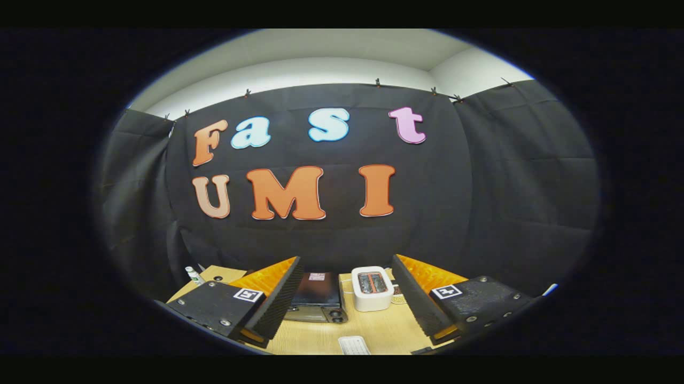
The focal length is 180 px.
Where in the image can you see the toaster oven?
(318,298)

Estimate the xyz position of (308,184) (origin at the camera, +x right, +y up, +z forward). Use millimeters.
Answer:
(-76, 53, 726)

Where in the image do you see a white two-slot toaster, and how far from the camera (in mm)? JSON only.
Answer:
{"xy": [373, 288], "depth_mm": 454}

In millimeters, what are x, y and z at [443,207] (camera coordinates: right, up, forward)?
(569, -46, 696)

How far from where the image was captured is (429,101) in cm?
63.9

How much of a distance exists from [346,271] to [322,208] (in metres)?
0.317

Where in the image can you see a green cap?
(193,274)

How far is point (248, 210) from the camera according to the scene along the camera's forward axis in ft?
2.500

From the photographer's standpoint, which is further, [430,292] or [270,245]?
[270,245]

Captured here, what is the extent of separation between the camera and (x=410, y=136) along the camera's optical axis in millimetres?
673

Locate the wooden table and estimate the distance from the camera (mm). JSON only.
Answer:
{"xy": [385, 330], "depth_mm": 344}

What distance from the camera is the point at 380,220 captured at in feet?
2.386

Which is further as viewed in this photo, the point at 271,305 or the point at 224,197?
the point at 224,197

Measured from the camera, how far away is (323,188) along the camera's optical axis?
724mm

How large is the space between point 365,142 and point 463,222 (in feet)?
2.267

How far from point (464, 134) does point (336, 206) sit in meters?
0.819

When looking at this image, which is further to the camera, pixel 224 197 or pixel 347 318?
pixel 224 197

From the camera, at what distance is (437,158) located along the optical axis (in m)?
0.672

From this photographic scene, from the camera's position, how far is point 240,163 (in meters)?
0.732

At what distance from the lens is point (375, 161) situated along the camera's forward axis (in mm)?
695

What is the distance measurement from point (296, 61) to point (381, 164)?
0.748 metres
